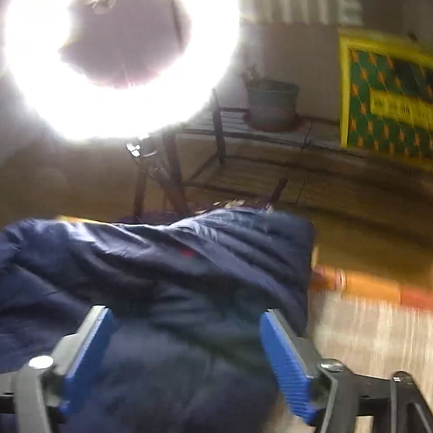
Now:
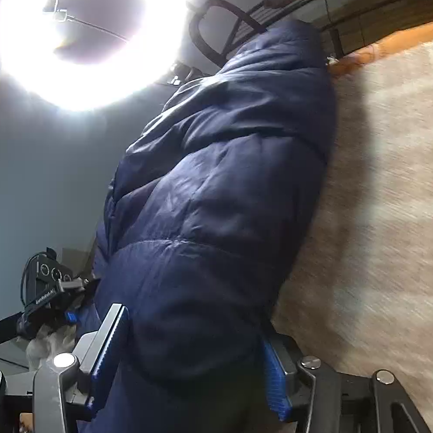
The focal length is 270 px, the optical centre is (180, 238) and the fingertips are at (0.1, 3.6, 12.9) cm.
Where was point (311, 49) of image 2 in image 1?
[303, 255]
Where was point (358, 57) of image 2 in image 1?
[325, 278]
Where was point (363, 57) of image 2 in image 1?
[327, 280]
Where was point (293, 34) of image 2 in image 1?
[291, 232]
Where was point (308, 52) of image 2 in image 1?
[299, 257]
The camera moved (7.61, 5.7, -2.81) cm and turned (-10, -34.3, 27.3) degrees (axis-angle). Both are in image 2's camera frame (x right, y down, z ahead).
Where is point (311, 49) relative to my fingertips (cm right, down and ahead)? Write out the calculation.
Same point in image 1: (303, 255)
Lens distortion: too large to triangulate
Depth by eye ≈ 13.1 cm
Right of the camera ≈ 8.7 cm
Down from the camera ≈ -12.7 cm
Offset = (right, down, depth) − fingertips = (8.7, -12.7, 13.1) − (0.1, 3.6, 12.9) = (8.6, -16.3, 0.2) cm
Between the fingers? no
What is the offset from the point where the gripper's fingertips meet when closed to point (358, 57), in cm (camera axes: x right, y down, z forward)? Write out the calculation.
Same point in image 1: (325, 278)
Lens distortion: too large to triangulate
Depth by eye ≈ 13.4 cm
Right of the camera ≈ 13.3 cm
Down from the camera ≈ -13.6 cm
Offset = (right, down, depth) − fingertips = (13.3, -13.6, 13.4) − (0.1, 3.6, 12.9) = (13.2, -17.2, 0.5) cm
Between the fingers? no
